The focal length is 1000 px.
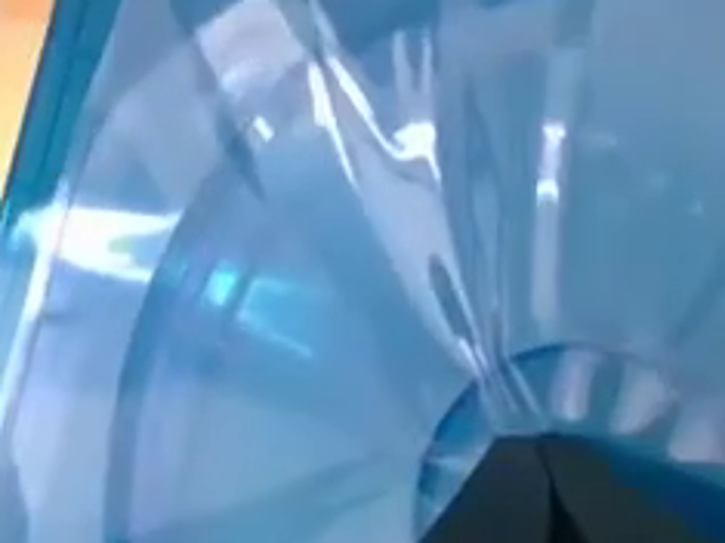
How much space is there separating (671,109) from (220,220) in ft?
0.192

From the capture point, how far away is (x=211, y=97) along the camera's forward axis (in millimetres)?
137

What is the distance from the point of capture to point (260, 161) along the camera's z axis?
13.3 centimetres

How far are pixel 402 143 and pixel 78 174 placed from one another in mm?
46

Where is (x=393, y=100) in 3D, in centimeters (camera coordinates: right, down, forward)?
(0.4, -2.2, 12.8)

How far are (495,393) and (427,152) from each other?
3.2cm

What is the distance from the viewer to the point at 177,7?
14.1 centimetres

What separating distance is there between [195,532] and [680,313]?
6.4 centimetres

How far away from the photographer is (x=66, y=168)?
0.142m

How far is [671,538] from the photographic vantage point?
0.075 m

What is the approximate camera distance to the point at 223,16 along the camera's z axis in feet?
0.454

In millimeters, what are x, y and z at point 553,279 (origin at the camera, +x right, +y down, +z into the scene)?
(22, 1, 114)

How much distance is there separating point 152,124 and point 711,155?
0.240 ft

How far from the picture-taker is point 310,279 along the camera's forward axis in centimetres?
12.6

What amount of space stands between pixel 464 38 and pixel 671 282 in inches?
1.60

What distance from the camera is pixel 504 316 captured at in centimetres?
11.5

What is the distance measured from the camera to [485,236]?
0.390 ft

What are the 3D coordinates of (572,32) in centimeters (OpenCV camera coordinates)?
(2.6, -2.9, 12.2)

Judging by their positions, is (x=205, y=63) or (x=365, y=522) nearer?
(x=365, y=522)
